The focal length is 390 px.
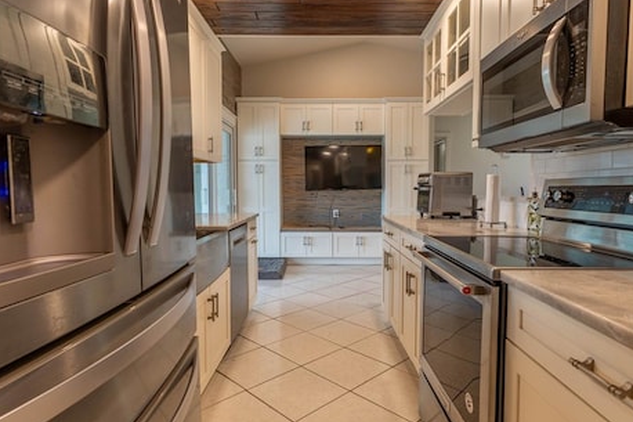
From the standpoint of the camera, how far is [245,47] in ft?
16.6

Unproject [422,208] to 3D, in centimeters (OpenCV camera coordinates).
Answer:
(82, -2, 307)

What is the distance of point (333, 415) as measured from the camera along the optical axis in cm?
195

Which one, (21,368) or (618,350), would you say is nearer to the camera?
(21,368)

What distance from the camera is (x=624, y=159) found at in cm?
146

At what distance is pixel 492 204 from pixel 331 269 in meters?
3.18

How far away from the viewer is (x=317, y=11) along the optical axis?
3.25 metres

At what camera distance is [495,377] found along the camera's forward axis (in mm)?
1161

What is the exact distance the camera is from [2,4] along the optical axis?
0.54 meters

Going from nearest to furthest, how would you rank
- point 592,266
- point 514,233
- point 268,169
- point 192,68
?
1. point 592,266
2. point 514,233
3. point 192,68
4. point 268,169

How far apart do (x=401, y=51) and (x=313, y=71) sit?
128 centimetres

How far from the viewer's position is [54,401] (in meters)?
0.58

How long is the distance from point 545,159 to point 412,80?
3.92 m

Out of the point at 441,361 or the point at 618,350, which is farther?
the point at 441,361

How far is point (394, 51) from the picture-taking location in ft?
18.4

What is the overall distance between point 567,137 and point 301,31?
2.86 metres

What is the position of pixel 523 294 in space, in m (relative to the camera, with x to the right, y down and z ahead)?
(0.56, 0.22, 1.07)

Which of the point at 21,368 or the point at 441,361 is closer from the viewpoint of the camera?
the point at 21,368

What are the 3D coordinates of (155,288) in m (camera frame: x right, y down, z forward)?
(-0.40, 0.19, 0.99)

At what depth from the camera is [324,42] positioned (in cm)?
524

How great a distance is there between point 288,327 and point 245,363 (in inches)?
26.7

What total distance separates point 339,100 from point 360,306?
9.63 feet

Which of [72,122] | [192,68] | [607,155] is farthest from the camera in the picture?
[192,68]
